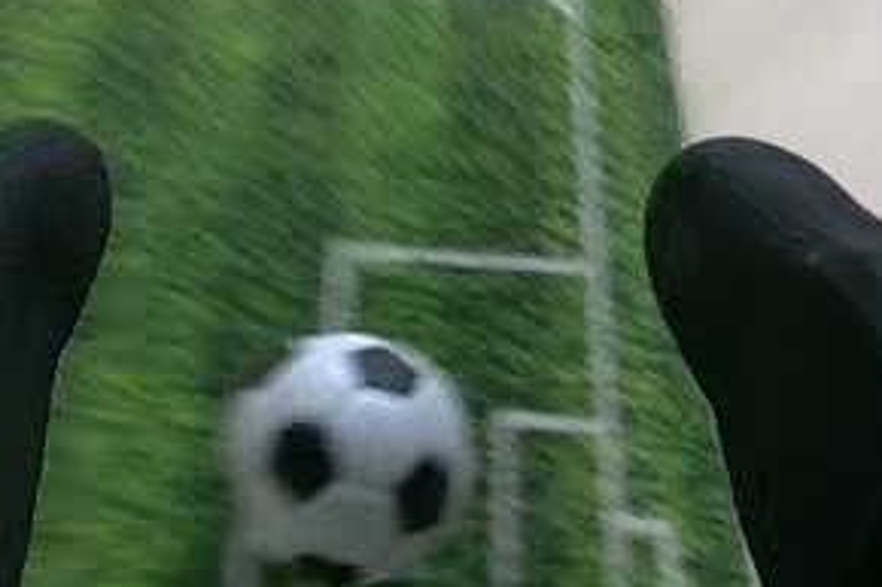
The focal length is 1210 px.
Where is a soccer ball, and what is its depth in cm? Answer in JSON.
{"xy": [348, 448], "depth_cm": 10.9}
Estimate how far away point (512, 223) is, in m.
0.150
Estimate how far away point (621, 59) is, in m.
0.169
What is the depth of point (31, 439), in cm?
9.3
